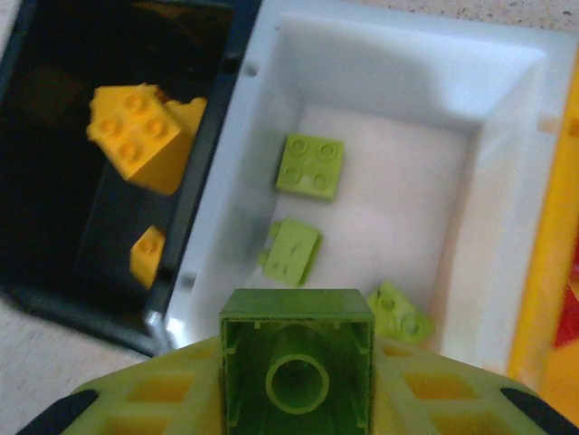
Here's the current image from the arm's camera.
<question>Of the held brick located at (297, 367) and the black bin located at (54, 290), which one is farther from the camera? Reply in plain English.</question>
<answer>Looks like the black bin.</answer>
<question>camera to the surface at (393, 127) distance pls
Report lengths in inches. Reply in plain English.</question>
<answer>Depth: 8.2 inches.</answer>
<question>The surface at (491, 211) is how far from the camera (inches)? Reply in plain English.</question>
<answer>It's 5.5 inches away.</answer>
<question>Which is nearer in depth, the surface at (83, 282) or the surface at (494, 186)? Reply in plain English.</question>
<answer>Should be the surface at (494, 186).</answer>
<question>depth of the surface at (350, 210) relative to the surface at (358, 355), how much more
Report lengths in inches. Reply in plain English.</question>
<answer>By about 4.9 inches.</answer>
